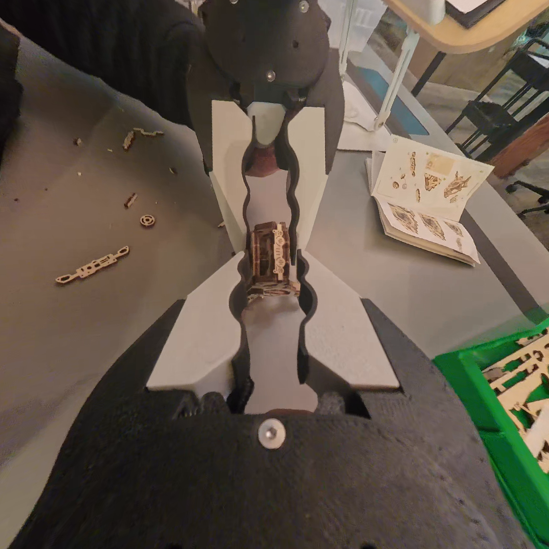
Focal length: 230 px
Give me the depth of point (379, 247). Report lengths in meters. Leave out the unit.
0.306
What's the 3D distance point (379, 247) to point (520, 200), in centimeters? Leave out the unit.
270.3
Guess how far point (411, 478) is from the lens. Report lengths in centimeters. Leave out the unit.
4.3
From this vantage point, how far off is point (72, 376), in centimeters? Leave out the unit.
16.2
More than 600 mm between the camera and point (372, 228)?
No.
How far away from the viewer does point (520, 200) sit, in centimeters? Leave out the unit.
200.8
